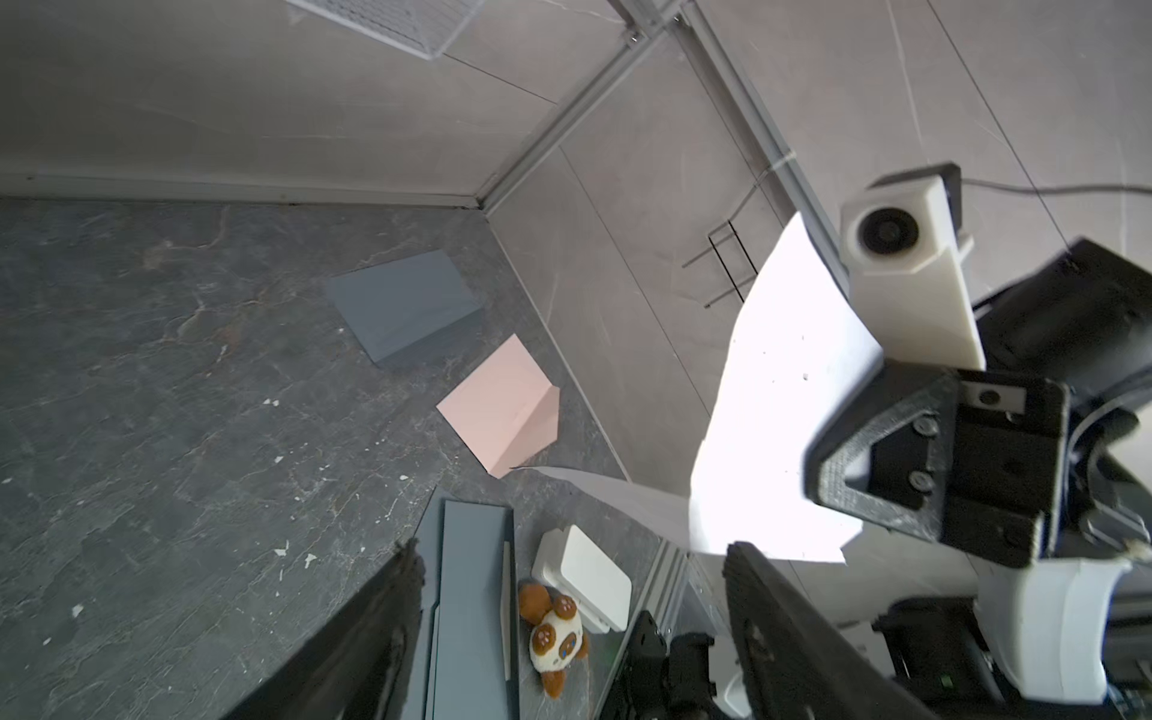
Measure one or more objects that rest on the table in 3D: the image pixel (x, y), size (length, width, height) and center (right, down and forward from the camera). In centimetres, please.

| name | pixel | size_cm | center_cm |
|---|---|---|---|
| pink folded paper | [506, 411] | [18.4, 15.3, 2.2] | [-9.7, 6.5, 62.3] |

